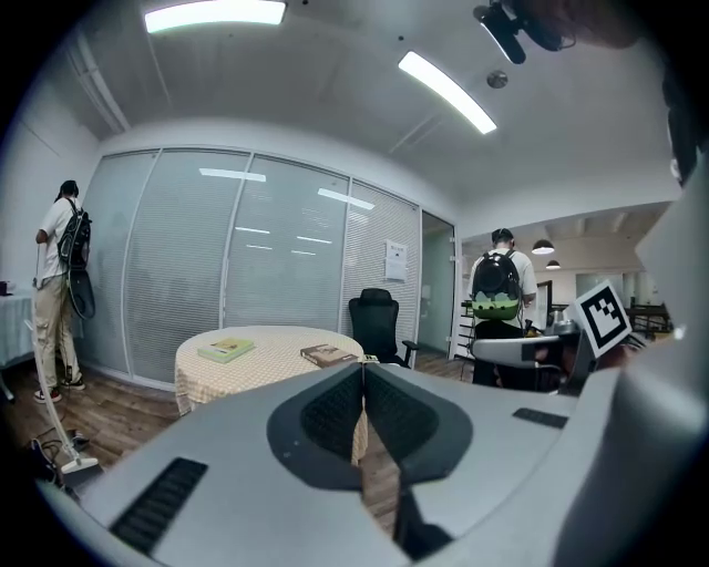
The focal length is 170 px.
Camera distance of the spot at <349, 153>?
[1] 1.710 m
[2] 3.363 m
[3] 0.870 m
1
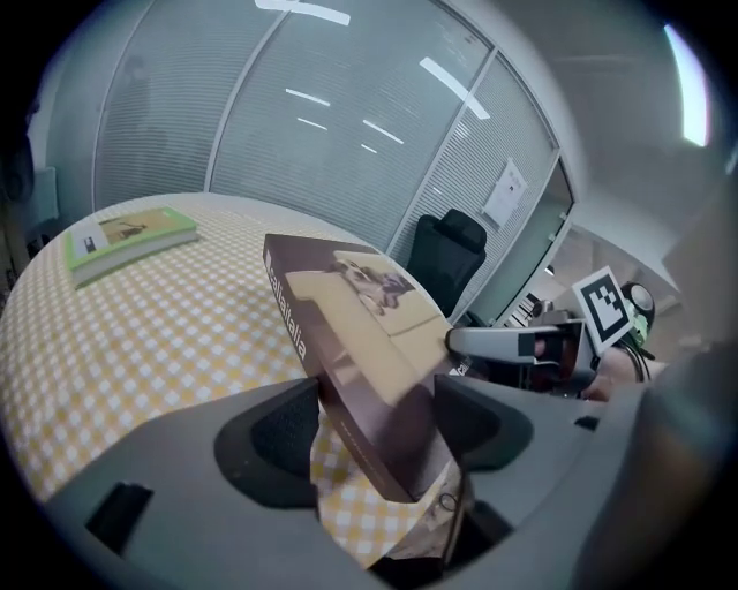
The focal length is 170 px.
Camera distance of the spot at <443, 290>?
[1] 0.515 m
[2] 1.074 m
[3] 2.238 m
2
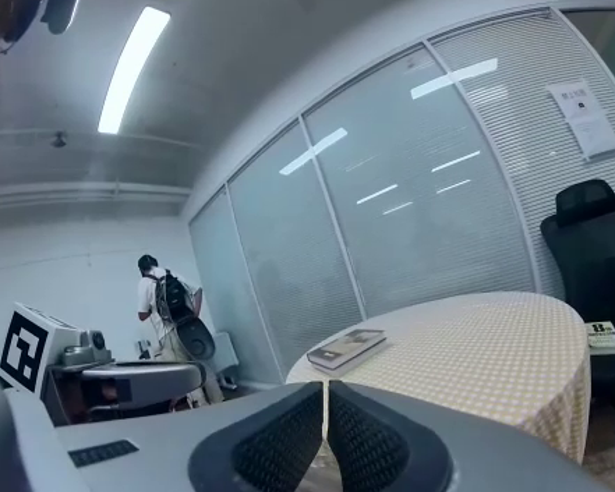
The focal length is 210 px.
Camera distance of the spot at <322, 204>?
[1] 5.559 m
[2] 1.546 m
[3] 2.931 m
2
